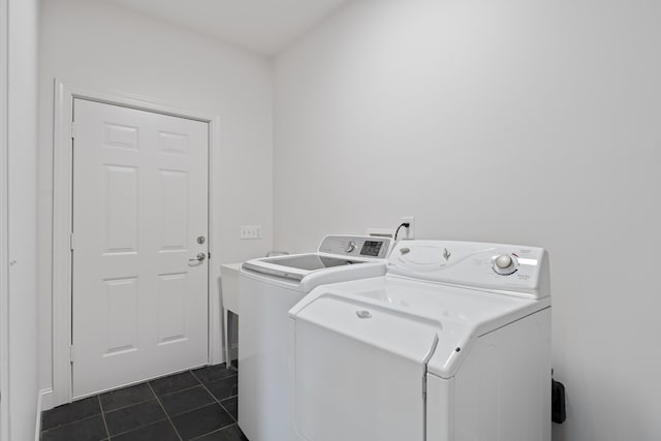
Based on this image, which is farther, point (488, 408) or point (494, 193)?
point (494, 193)

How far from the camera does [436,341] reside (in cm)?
83

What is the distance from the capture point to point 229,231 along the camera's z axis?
2.80m

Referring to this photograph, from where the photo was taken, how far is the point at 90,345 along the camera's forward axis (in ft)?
7.16

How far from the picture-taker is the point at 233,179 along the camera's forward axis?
2828 mm

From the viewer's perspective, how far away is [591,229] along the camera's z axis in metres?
1.24

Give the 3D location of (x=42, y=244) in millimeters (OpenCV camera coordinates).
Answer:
(-1761, 145, 2014)

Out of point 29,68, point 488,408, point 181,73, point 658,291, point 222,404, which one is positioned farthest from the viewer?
point 181,73

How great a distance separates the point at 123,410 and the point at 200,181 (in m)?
1.63

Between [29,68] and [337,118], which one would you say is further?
[337,118]

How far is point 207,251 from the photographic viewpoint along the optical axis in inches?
106

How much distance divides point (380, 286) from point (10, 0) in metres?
1.44

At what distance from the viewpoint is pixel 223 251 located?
2.75 metres

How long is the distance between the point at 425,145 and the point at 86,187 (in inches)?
85.6

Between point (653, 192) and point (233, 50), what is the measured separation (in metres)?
2.90

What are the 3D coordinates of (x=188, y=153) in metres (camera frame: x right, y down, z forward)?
(-1.13, -0.53, 2.61)

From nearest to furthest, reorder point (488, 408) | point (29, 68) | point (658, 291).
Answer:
point (488, 408)
point (658, 291)
point (29, 68)

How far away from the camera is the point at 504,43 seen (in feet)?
4.84

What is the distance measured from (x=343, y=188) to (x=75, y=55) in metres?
1.94

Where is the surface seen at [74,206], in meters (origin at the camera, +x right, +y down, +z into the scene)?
(-1.66, -0.09, 2.13)

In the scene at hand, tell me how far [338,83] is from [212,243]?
5.20 feet

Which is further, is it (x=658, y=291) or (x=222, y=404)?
(x=222, y=404)

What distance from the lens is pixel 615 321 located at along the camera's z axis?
1.19 m
